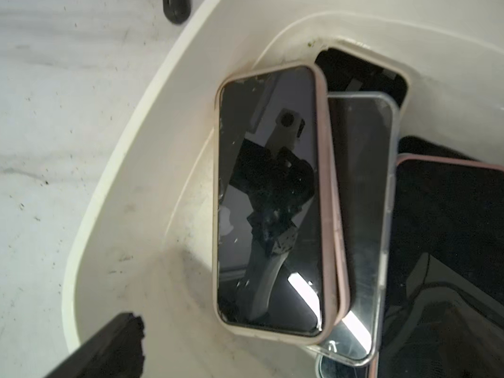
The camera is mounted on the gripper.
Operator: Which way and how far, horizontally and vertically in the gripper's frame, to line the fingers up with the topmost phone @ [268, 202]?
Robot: It's 0.6 inches left and 1.4 inches down.
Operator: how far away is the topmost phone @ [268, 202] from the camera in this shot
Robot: 8.3 inches from the camera.
